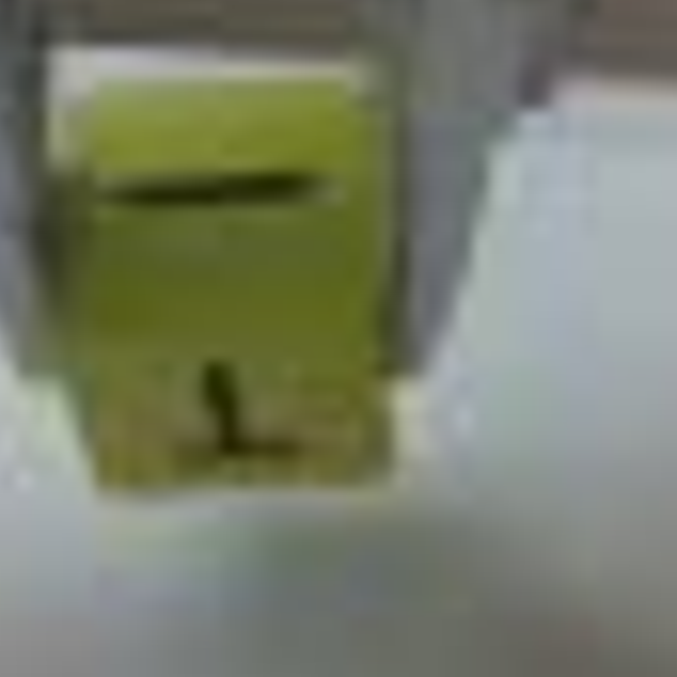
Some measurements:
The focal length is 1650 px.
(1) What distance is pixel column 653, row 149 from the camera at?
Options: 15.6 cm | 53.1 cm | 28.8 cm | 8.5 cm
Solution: 28.8 cm
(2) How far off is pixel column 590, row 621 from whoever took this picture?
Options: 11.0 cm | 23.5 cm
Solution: 23.5 cm
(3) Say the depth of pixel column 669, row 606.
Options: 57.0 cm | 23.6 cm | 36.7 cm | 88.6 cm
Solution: 23.6 cm
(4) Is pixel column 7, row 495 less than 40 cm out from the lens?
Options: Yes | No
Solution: Yes
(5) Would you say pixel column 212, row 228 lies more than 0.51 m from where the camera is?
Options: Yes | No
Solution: No
